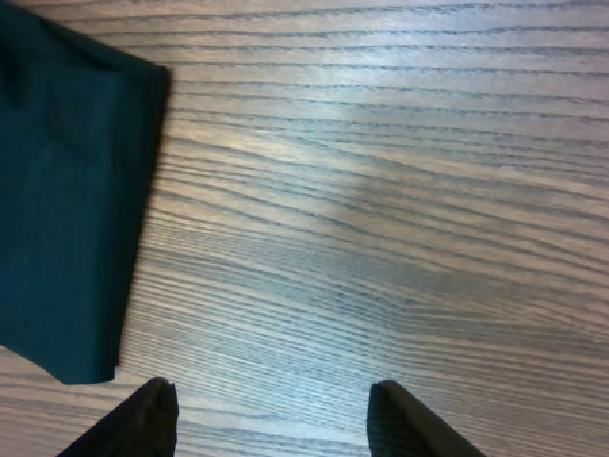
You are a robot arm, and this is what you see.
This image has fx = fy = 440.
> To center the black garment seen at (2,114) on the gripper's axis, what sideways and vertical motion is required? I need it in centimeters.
Aligning the claw with the black garment seen at (2,114) in gripper coordinates takes 15.5 cm left and 3.4 cm up.
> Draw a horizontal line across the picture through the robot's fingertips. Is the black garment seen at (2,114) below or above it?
In the picture, the black garment seen at (2,114) is above the robot's fingertips.
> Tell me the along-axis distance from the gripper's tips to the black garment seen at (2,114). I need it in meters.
For the fingertips to be even with the black garment seen at (2,114), the arm must advance 0.184 m.
